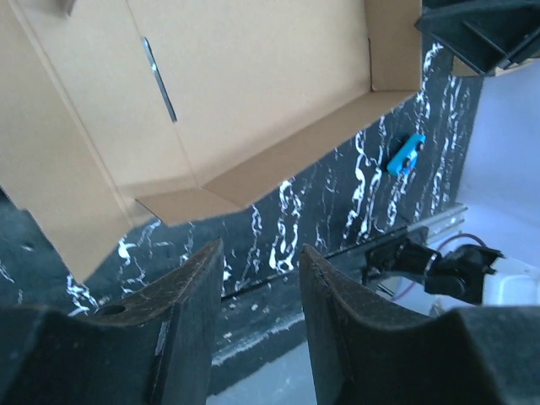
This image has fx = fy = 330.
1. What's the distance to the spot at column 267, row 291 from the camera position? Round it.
That's 38 centimetres.
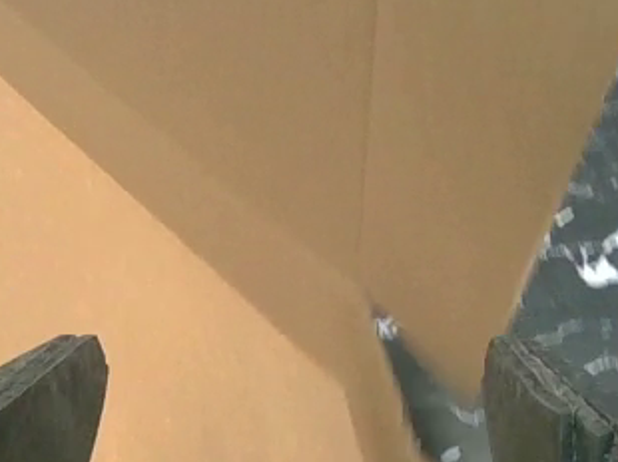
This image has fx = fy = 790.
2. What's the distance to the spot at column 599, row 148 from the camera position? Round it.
That's 43 centimetres.
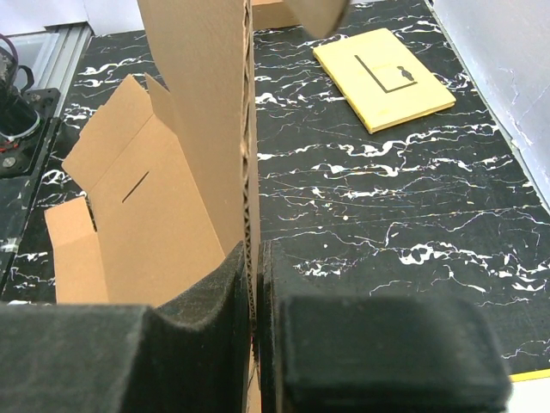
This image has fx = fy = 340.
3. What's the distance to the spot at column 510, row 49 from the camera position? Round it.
That's 50 centimetres.
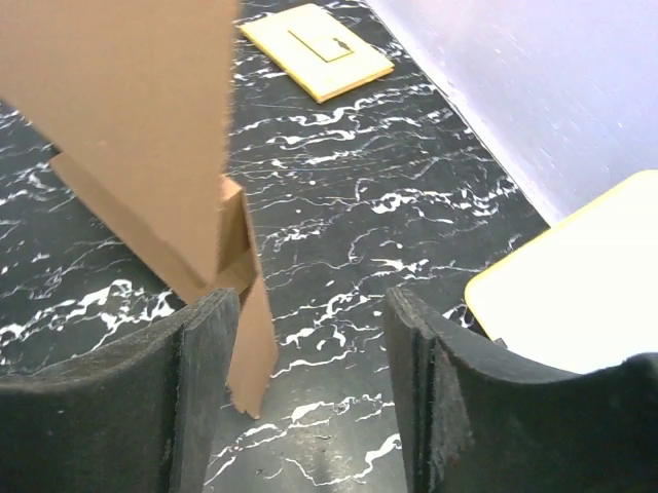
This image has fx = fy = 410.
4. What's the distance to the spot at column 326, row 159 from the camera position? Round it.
That's 53 centimetres.
